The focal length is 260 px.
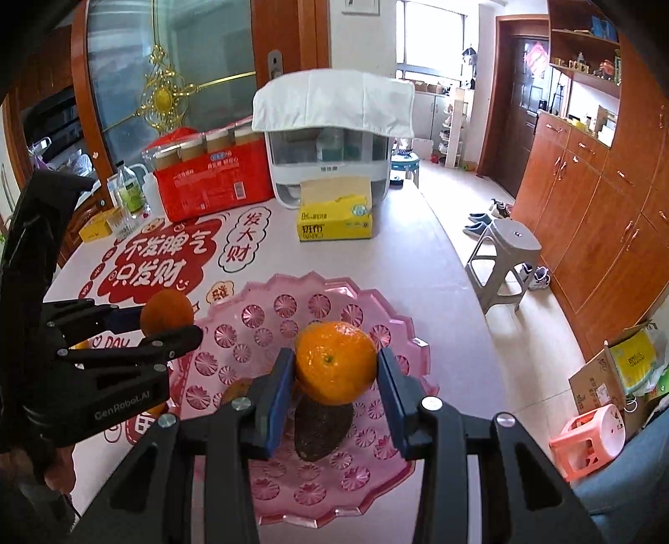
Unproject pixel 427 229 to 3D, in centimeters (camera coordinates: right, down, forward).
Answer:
(18.9, -11.9, 49.1)

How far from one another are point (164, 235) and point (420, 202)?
63.9 cm

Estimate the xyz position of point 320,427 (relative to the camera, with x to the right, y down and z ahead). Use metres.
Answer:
(-0.014, 0.127, 0.209)

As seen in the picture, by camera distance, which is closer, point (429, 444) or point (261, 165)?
point (429, 444)

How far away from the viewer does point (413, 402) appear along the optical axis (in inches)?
3.03

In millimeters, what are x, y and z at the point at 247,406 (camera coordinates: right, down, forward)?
(-28, 39, 73)

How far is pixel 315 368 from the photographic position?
0.105 metres

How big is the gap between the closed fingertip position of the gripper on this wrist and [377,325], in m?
0.165

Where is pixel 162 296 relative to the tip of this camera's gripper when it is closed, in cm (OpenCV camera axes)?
(-12.7, -3.0, 2.6)

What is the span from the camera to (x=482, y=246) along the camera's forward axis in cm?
146.6

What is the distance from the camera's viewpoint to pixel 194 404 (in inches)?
8.75

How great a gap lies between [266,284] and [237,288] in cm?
11.5

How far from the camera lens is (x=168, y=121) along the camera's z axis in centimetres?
51.3

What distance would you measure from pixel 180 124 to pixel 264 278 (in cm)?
58.3

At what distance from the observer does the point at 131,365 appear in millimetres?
100

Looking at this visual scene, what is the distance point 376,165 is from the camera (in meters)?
0.464

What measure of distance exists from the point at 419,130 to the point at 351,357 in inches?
130.94

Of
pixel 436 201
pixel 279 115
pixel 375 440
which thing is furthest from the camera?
pixel 436 201

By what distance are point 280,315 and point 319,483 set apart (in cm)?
20.4

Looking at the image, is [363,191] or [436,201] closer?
[363,191]

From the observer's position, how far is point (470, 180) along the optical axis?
240.0 centimetres

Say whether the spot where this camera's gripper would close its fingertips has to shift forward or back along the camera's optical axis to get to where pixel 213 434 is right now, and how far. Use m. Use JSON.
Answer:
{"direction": "back", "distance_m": 0.071}

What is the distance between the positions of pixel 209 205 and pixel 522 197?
2.075 m

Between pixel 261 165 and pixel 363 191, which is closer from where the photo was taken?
pixel 363 191

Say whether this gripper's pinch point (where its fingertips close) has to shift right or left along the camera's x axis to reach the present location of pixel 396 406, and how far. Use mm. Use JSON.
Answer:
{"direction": "right", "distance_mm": 19}

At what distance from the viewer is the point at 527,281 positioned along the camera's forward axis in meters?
1.159

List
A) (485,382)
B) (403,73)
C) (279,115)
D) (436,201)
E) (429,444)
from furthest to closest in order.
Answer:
(403,73) → (436,201) → (279,115) → (485,382) → (429,444)
